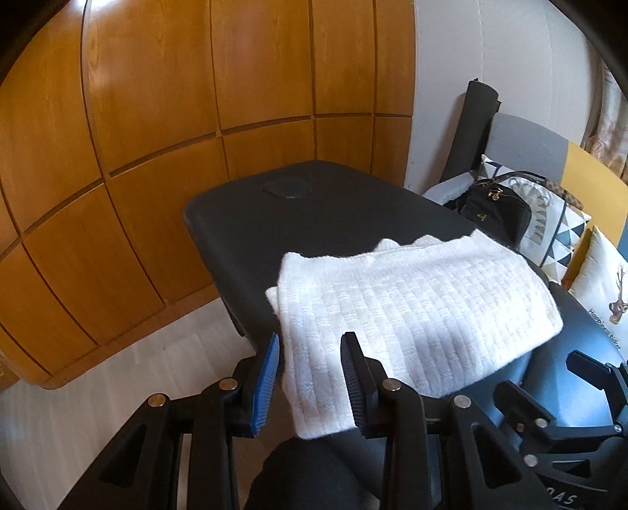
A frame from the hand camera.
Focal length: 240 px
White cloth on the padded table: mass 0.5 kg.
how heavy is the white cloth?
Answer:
The white cloth is 0.5 kg.
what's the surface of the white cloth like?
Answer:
It has a bumpy, waffle-like knit texture.
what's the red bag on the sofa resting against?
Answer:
The bag on the sofa is black, not red, and it's resting against a patterned cushion.
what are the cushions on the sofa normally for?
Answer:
Leaning on for comfort
Could you work out the distance between the wooden panelled wall at <196, 117> and the spot at <412, 309> (centimeters)? Leave out the unit.
Answer:
73.4
